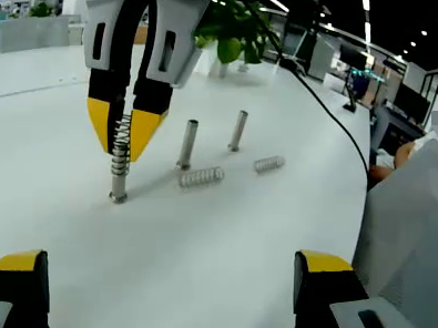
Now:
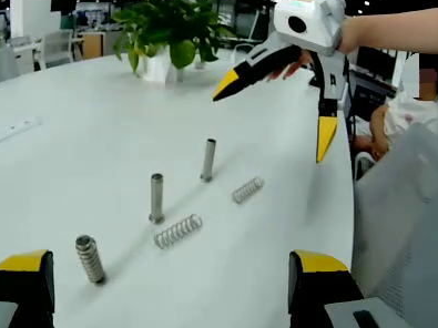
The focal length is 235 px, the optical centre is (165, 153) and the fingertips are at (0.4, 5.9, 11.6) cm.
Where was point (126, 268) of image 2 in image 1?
[147, 195]
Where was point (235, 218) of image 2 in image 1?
[254, 184]
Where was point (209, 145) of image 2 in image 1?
[240, 117]
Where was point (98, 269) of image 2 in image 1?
[122, 184]
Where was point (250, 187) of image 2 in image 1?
[271, 163]
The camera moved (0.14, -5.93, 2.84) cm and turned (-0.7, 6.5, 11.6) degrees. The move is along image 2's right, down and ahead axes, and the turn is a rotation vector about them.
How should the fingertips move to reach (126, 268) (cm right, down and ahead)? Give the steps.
Same point in image 1: (147, 195)
Lens distortion: too large to triangulate
Depth: about 19.0 cm
Right of the camera: about -3.5 cm
Down from the camera: about 10.3 cm
From the fingertips = (right, down, depth) - fingertips = (-3.5, 10.3, 19.0) - (0.4, 5.9, 11.6) = (-3.9, 4.4, 7.4) cm
Between the fingers? no
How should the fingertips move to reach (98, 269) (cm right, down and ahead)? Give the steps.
Same point in image 1: (122, 184)
Lens distortion: too large to triangulate
Depth: about 16.5 cm
Right of the camera: about -5.4 cm
Down from the camera: about 9.3 cm
From the fingertips = (right, down, depth) - fingertips = (-5.4, 9.3, 16.5) - (0.4, 5.9, 11.6) = (-5.8, 3.4, 4.9) cm
Between the fingers? no
